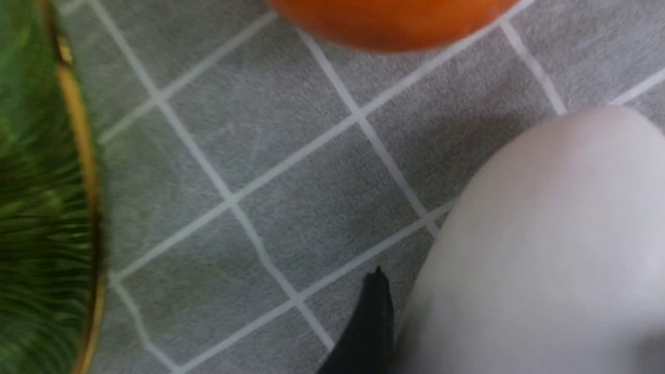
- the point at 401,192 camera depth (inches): 5.8
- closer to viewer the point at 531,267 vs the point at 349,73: point at 531,267
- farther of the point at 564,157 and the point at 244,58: point at 244,58
